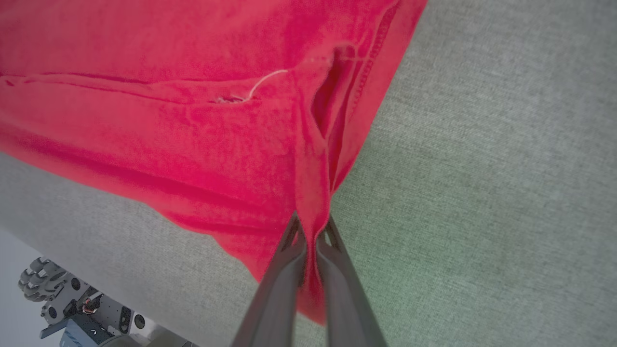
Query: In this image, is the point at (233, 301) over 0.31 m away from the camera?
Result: No
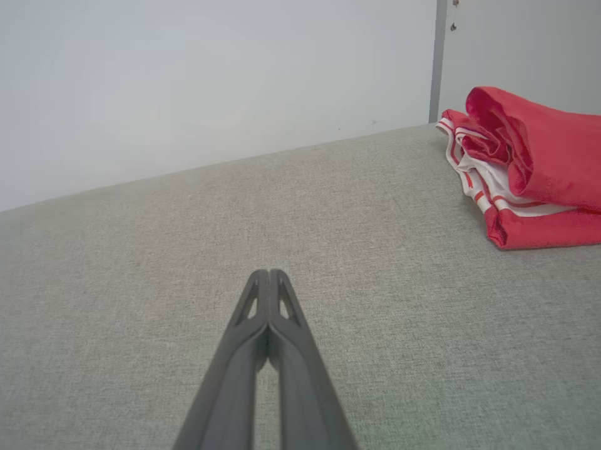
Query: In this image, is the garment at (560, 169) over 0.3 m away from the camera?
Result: No
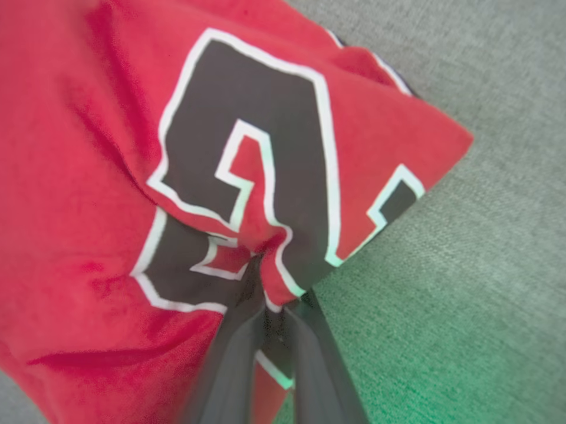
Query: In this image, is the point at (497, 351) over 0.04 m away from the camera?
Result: Yes
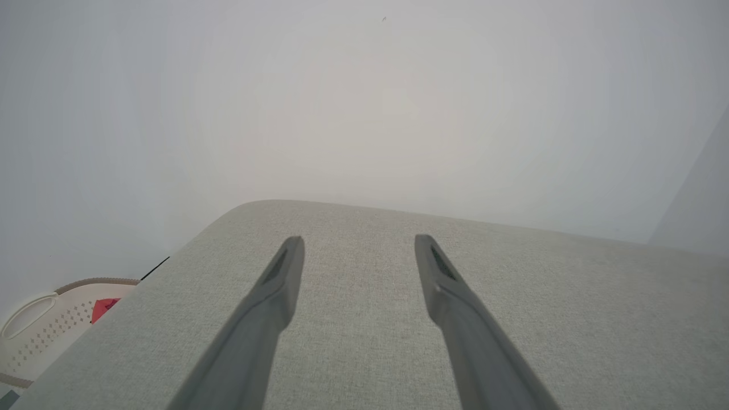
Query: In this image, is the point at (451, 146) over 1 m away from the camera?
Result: No
